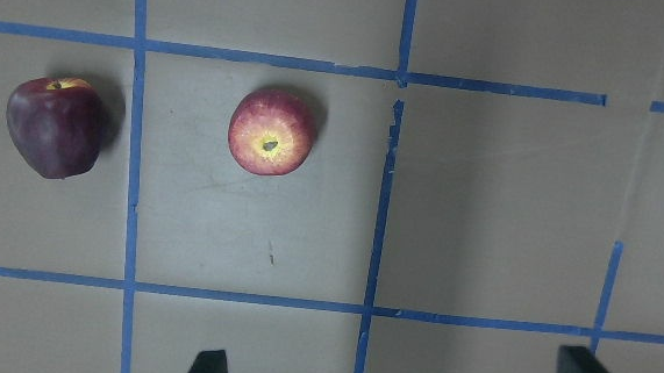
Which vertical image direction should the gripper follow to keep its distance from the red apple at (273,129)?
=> down
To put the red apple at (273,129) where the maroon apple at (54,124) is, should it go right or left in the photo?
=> left
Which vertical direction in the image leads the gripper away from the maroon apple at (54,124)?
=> down
